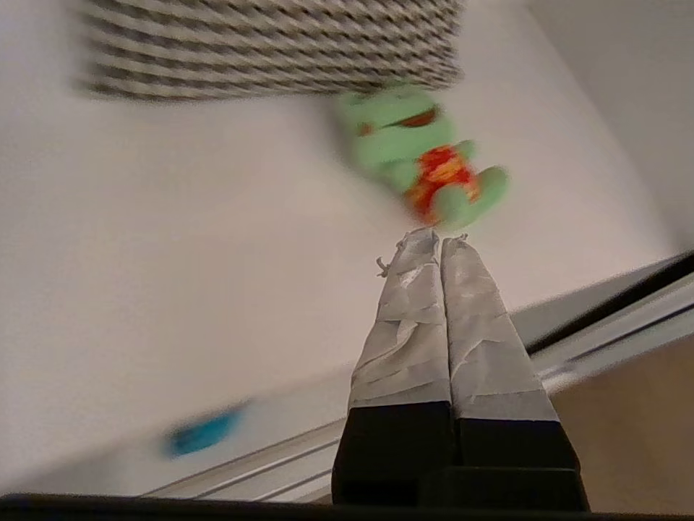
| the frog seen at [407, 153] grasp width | 10 cm |
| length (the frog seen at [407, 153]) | 20 cm |
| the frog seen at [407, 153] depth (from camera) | 47 cm |
